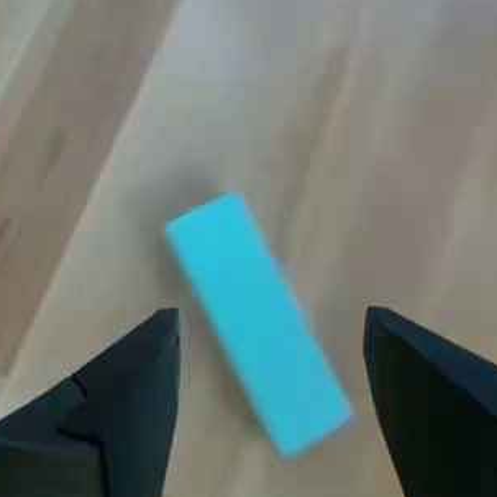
**Can I get the width of the teal bar seen at <258, 323>? (in centimeters)
It may not be in the frame, in which case answer "can't see it".**
It's about 3.1 cm across.

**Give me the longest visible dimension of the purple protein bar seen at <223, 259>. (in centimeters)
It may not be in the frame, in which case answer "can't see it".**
can't see it

